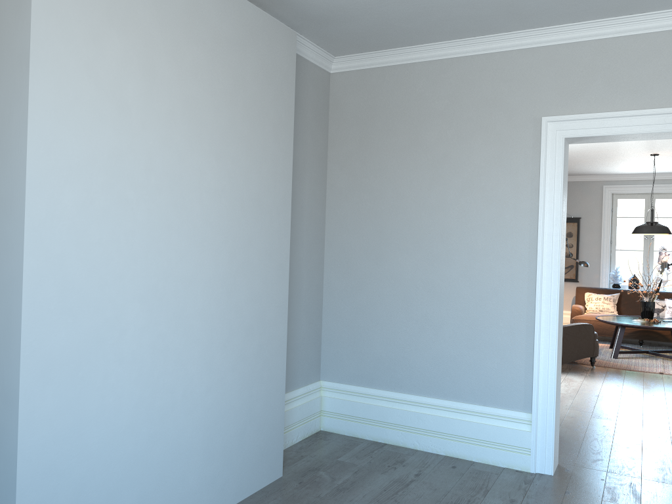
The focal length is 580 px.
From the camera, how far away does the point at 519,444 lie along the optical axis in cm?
363

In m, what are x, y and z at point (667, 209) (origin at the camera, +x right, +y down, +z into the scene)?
(5.48, -0.64, 9.63)

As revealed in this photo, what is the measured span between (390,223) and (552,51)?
1503mm

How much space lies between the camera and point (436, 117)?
156 inches

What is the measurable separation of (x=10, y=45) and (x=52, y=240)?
682 millimetres

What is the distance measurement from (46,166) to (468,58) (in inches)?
110

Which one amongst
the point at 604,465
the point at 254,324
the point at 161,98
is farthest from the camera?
the point at 604,465

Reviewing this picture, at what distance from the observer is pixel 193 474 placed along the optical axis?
2733 millimetres

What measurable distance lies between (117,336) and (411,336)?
2.22 meters

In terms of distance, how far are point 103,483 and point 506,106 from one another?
10.1 feet

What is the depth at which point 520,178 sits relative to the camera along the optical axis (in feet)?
12.1

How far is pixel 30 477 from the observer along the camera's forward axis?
6.57ft

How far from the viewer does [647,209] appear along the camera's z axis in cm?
976

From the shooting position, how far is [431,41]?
3.85m

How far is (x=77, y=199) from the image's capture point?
7.00ft

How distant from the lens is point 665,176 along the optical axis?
958cm

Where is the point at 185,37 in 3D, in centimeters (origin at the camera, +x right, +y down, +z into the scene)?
(-67, -94, 260)

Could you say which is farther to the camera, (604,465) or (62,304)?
(604,465)

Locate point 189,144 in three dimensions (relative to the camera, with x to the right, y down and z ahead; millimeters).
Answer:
(-664, -471, 2648)

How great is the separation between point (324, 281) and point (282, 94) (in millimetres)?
1550

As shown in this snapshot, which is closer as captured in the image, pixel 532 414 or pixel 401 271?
pixel 532 414

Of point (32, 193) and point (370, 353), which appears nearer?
point (32, 193)

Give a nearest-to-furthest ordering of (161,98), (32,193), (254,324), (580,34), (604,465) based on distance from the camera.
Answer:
(32,193)
(161,98)
(254,324)
(580,34)
(604,465)
